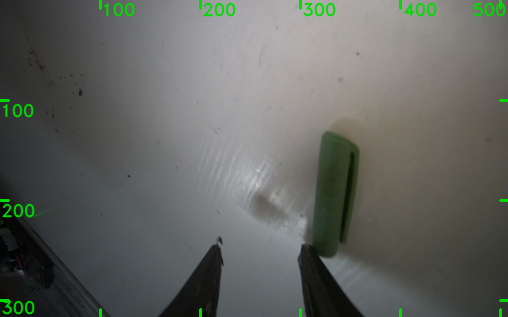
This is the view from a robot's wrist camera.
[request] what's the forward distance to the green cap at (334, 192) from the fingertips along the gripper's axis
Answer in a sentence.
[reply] In the pointing direction, the distance still to close between the jaws and the green cap at (334, 192) is 6 mm.
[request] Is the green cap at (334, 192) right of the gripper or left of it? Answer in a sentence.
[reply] The side of the gripper that the green cap at (334, 192) is on is the right.
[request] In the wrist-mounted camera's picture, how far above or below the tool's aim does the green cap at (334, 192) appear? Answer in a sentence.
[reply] Viewed through the wrist-mounted camera, the green cap at (334, 192) is displaced vertically from the gripper's boresight by 34 mm up.
